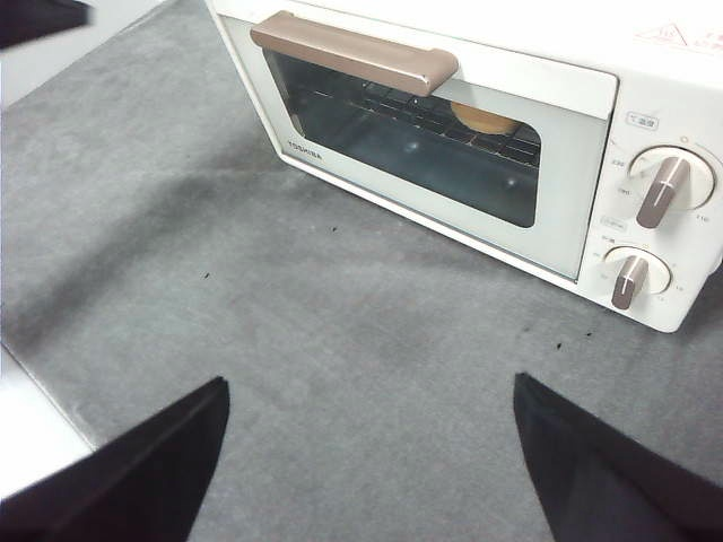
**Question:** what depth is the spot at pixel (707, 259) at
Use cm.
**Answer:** 25.8 cm.

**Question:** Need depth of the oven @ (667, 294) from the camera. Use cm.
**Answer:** 29.5 cm.

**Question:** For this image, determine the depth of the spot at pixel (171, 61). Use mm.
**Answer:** 733 mm.

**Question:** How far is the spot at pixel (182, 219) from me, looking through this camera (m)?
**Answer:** 0.530 m.

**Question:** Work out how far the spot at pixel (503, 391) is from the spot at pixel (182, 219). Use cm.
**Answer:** 36.3 cm.

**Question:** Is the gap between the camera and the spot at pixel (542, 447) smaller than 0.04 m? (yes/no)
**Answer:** No.

